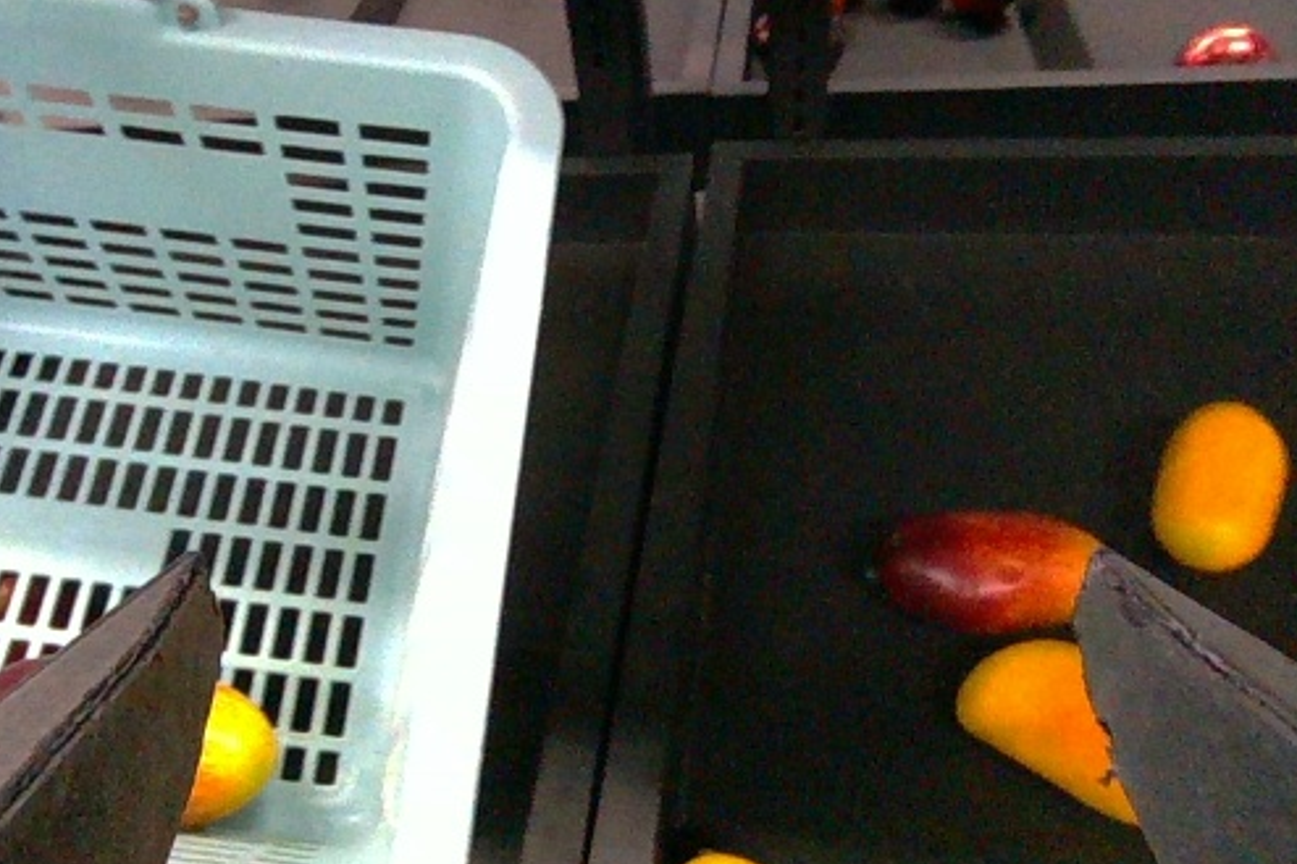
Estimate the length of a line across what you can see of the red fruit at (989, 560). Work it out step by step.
Physical size ≈ 6.1 cm
Endpoints: (989, 513), (989, 631)
Size in the image = 631 - 513 = 118 px
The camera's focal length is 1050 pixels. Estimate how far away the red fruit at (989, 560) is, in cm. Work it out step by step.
Depth = focal length × physical size / size in the image = 1050 × 6.1 / 118 = 54.3 cm
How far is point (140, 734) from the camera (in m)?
0.09
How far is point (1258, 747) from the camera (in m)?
0.08
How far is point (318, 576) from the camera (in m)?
0.46
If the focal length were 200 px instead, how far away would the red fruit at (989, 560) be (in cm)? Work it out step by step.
Depth = focal length × physical size / size in the image = 200 × 6.1 / 118 = 10.3 cm
